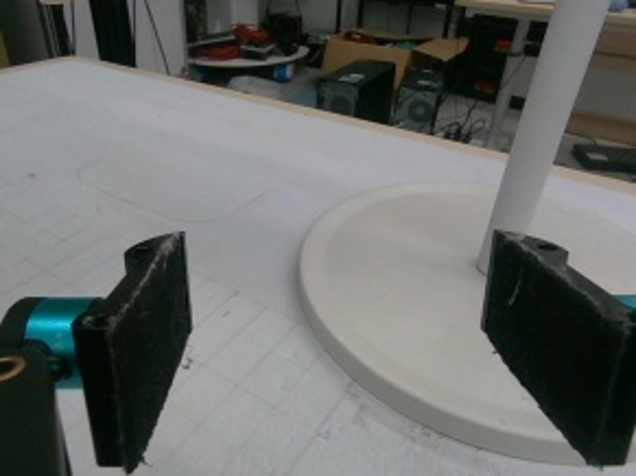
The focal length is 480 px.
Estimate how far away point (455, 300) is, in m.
0.231
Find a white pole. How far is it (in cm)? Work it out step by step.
Pixel: (575, 22)
Edges: (521, 119), (562, 134)
Size in pixels = sqrt((562 - 521)**2 + (134 - 119)**2) = 44 px
Actual size ~ 1.8 cm
Distance from the camera = focal length * actual size / size in pixels = 480 * 1.8 / 44 = 19.6 cm
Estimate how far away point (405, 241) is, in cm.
27.3
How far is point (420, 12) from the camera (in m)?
2.816
